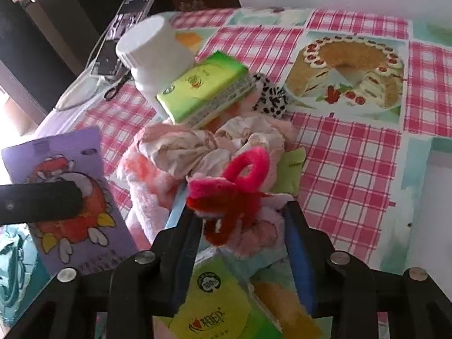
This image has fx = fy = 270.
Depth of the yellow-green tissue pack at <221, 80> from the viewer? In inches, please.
7.0in
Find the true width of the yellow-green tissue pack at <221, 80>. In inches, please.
2.4in
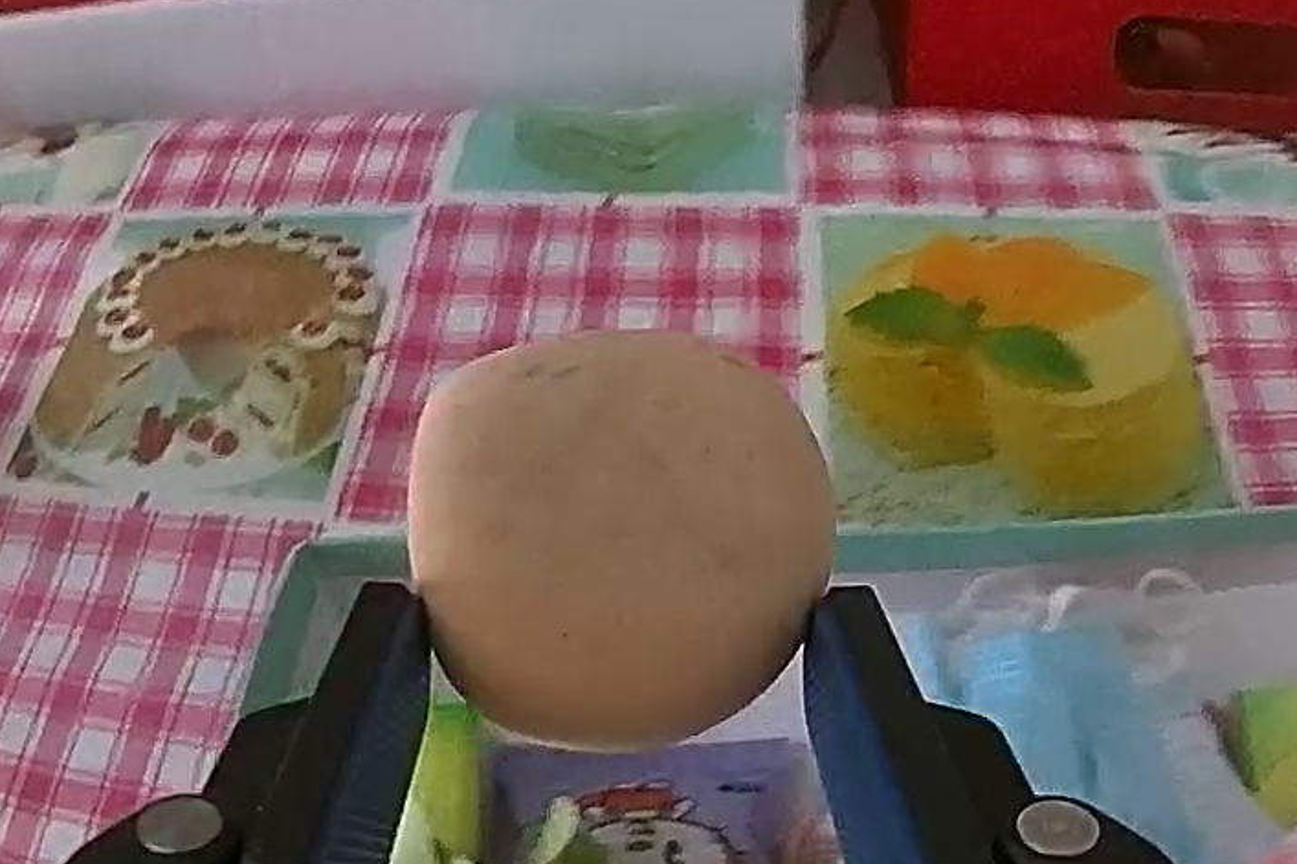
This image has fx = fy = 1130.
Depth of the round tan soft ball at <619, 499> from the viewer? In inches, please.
4.6in
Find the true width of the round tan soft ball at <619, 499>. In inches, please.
1.8in
